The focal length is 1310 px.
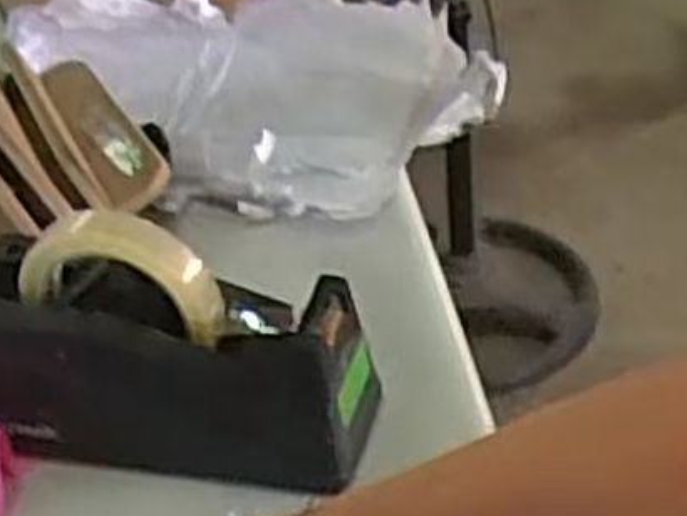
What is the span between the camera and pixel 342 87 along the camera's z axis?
886mm

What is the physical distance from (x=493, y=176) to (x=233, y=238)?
51.02 inches

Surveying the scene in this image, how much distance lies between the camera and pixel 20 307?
62.6 centimetres

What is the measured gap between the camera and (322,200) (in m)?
0.790

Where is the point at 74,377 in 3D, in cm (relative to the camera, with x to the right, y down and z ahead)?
(-12.7, 5.7, 62.2)

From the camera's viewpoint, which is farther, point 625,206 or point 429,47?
point 625,206

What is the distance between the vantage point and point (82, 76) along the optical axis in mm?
894

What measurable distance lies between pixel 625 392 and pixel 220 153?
46.4 centimetres

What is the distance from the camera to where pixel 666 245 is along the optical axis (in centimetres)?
193.1

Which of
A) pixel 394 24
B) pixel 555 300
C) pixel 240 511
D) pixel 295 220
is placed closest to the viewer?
pixel 240 511

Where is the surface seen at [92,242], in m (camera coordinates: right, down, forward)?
(-0.114, -0.007, 0.605)

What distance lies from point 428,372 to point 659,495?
1.029 ft

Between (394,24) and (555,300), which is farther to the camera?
(555,300)

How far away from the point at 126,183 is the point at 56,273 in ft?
0.448

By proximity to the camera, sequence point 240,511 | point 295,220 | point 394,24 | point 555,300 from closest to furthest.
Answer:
1. point 240,511
2. point 295,220
3. point 394,24
4. point 555,300

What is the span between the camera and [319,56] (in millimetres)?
906

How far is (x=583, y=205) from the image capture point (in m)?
2.016

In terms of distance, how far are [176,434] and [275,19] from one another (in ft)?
1.224

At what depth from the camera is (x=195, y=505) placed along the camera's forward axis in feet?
2.105

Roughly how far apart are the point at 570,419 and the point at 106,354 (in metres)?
0.280

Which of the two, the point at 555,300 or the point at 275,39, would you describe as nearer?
the point at 275,39

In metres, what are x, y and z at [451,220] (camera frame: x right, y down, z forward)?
(0.155, -0.054, 1.883)

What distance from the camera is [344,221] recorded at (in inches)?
30.74
